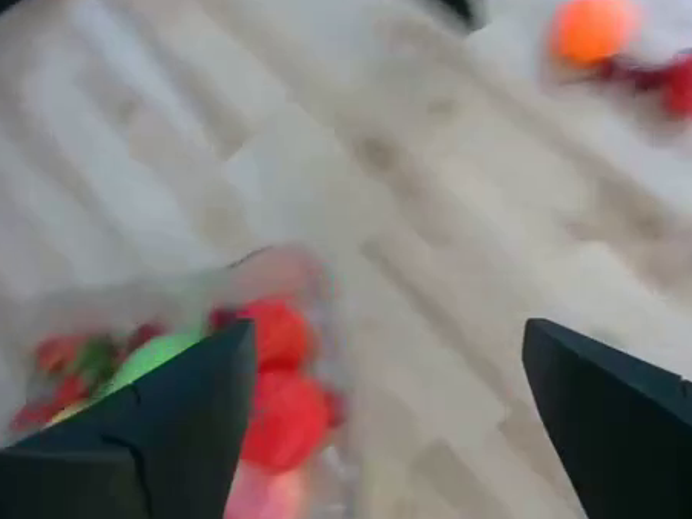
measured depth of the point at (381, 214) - 380 mm
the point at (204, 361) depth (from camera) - 83 mm
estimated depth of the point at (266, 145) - 409 mm
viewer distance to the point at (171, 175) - 412 mm
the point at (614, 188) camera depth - 364 mm
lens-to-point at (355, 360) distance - 354 mm
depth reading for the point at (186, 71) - 438 mm
